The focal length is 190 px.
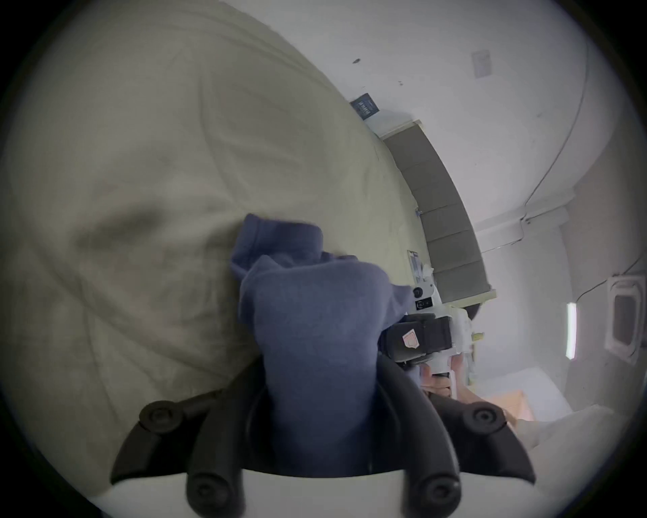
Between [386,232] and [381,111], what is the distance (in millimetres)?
1082

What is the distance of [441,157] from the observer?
1.43 m

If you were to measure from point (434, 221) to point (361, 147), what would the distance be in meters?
0.66

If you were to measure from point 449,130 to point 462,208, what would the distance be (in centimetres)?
84.7

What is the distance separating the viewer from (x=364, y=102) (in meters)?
0.90

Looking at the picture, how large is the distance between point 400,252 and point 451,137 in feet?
4.86

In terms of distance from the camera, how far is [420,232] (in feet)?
2.94

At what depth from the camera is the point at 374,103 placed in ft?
2.96

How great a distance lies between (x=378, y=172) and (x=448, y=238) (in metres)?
0.59

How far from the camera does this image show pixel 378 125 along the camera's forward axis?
3.578 ft

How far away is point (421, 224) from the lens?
937mm

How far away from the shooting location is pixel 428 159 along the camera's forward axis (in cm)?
94.9

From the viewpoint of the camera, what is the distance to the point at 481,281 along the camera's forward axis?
0.74 m

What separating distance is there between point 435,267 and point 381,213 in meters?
0.65

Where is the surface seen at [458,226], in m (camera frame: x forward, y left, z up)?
(0.835, -0.705, 0.172)

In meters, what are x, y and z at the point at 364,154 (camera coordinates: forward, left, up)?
(0.473, -0.114, 0.292)

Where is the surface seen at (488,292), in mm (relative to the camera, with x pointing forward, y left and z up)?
(707, -814, -162)

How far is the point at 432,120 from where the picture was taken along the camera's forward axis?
1.01m
